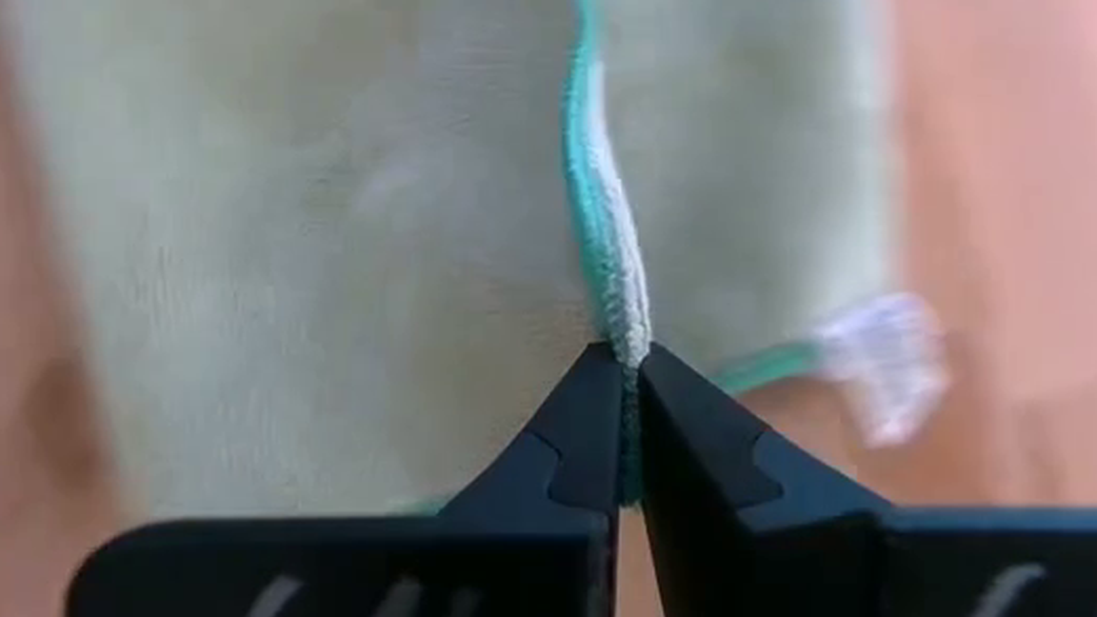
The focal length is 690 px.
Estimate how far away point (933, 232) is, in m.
0.177
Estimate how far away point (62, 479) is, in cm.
17.2
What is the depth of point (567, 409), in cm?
8.0
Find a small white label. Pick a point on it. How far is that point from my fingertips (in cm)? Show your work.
Where the fingertips would meet: pixel (626, 374), depth ≈ 10.9 cm
Small white label: pixel (879, 340), depth ≈ 17.3 cm
Forward = object depth - fingertip depth = 17.3 - 10.9 = 6.4 cm
Right of the fingertips ≈ 7.0 cm
Down from the fingertips ≈ 0.2 cm
Straight-line distance = √(forward² + right² + down²) = √(6.4² + 7.0² + 0.2²) = 9.5 cm
